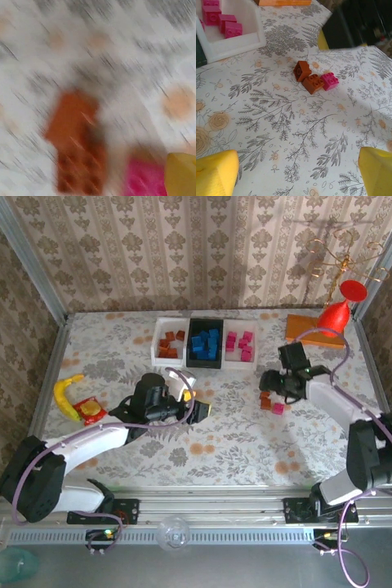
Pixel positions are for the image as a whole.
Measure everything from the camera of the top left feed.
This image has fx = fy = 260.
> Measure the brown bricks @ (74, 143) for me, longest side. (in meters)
0.060 m.
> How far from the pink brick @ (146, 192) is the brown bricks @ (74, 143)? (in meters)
0.050 m.
